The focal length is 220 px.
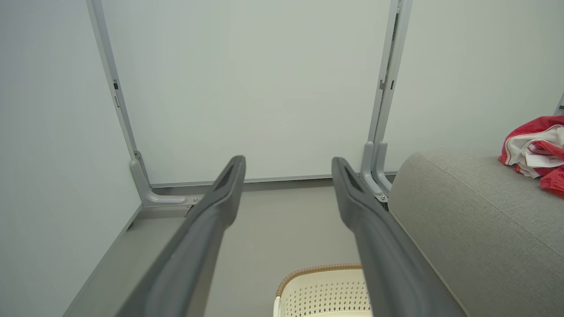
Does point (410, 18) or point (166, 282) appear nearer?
point (166, 282)

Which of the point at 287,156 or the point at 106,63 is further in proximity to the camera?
the point at 287,156

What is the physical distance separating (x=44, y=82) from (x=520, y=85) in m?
1.647

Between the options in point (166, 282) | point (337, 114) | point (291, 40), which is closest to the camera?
point (166, 282)

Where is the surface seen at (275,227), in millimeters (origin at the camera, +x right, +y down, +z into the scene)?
(-23, 279, 795)

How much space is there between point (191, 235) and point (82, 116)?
0.659 metres

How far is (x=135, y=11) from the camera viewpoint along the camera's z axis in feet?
2.103

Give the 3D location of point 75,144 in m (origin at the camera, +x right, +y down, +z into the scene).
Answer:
(-0.489, -0.018, 0.491)

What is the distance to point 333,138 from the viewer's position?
91.5 cm

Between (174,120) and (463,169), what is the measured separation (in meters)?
0.898

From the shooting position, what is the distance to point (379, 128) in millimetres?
920

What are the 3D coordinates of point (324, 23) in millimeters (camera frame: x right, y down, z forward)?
(145, -440, 733)

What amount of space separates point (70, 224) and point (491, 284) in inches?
34.44

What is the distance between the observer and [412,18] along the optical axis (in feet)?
2.480

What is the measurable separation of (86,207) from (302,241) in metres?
0.623

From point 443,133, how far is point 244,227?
961 millimetres

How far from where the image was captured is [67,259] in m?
0.453

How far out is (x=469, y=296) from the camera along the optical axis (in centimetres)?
41.5

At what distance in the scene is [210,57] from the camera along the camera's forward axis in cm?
72.8

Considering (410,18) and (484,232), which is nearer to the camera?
(484,232)

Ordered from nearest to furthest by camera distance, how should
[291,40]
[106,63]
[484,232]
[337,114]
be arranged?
[484,232], [106,63], [291,40], [337,114]

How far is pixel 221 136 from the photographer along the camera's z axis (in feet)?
2.778

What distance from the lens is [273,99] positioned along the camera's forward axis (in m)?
0.816
